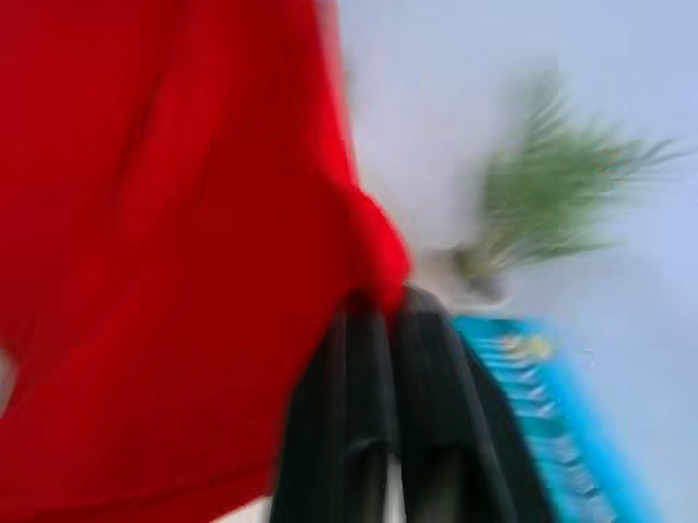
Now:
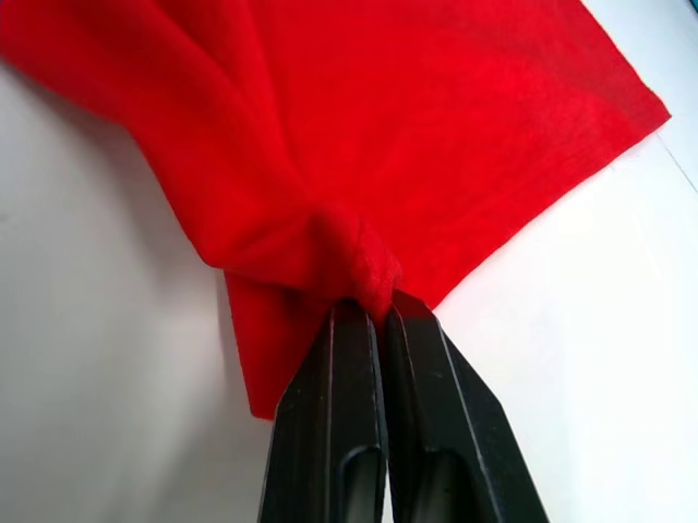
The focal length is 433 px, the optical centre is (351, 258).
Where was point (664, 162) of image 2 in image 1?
out of view
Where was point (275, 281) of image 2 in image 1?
moved
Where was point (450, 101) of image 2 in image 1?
out of view
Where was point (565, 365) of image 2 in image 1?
out of view
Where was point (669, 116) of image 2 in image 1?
out of view
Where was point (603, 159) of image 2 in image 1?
out of view
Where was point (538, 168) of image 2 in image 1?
out of view
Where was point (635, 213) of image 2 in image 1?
out of view
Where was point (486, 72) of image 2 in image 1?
out of view
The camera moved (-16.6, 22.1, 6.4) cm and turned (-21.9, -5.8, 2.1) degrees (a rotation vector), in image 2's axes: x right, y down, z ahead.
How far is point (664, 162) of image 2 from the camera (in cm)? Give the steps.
Same point in image 1: out of view, so can't triangulate
Estimated depth ≈ 22.6 cm
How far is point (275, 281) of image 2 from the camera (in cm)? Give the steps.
Same point in image 1: it moved, so can't triangulate
Estimated depth ≈ 9.0 cm
